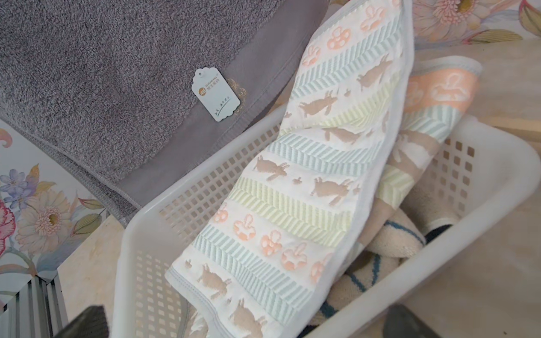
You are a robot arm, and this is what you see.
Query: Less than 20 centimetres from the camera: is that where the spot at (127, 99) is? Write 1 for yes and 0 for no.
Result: 0
